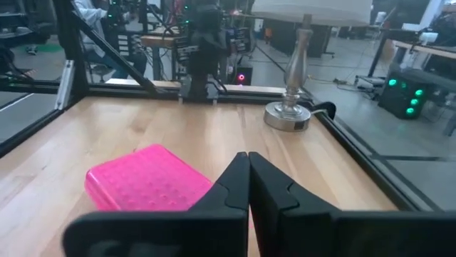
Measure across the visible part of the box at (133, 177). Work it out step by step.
Real span ≈ 16.8 cm
Edges: (85, 177), (206, 177)
Span in pixels = 206 − 85 = 121 px
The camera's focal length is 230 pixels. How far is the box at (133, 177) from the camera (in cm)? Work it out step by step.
Depth = focal length × real span / span in pixels = 230 × 16.8 / 121 = 31.9 cm
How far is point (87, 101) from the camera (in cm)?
68.1
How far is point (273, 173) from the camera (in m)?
0.083
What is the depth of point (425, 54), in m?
3.063
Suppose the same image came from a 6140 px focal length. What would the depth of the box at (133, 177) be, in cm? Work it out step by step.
Depth = focal length × real span / span in pixels = 6140 × 16.8 / 121 = 852.5 cm
